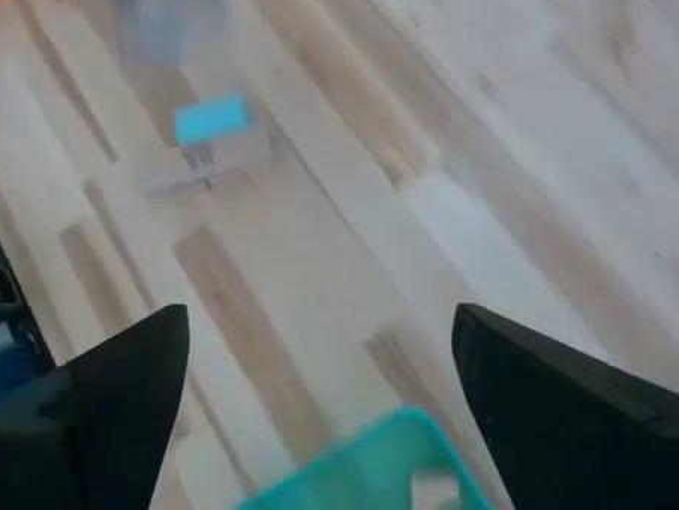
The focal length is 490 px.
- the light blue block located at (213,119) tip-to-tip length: 6.5 centimeters.
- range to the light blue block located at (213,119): 41.2 centimeters.
